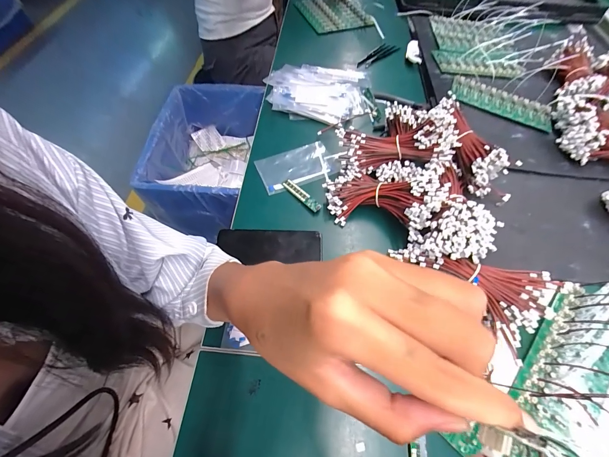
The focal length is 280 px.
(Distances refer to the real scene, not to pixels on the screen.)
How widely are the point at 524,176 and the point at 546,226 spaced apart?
9.5cm

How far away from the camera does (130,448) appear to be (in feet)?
1.237

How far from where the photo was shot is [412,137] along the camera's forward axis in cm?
42.1

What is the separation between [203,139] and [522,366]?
3.083 feet

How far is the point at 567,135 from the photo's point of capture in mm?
501

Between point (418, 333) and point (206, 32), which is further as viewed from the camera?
point (206, 32)

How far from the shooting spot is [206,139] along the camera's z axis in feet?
2.999

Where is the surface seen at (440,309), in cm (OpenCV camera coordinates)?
(4.9, 2.9, 10.2)

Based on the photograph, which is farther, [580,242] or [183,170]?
[183,170]

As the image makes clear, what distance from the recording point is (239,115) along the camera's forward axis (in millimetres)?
892

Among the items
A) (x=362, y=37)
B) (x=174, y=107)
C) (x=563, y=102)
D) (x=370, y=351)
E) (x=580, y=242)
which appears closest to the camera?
(x=370, y=351)

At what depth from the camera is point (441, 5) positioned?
2.521 ft

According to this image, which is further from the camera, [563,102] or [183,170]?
[183,170]

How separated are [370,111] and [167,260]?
470 millimetres

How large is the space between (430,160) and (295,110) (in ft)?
0.881

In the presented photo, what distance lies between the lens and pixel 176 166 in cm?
81.2

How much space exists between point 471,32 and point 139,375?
99.5 cm

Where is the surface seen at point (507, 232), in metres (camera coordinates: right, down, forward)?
(0.319, 0.006, 0.441)

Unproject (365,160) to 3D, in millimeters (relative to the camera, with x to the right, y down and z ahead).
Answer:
(96, -107, 442)

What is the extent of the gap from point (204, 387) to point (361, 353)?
302 mm

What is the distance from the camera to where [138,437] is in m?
0.382

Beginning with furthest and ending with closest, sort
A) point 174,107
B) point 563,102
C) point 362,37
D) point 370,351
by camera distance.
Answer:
point 174,107
point 362,37
point 563,102
point 370,351

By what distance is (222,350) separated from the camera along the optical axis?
1.133ft
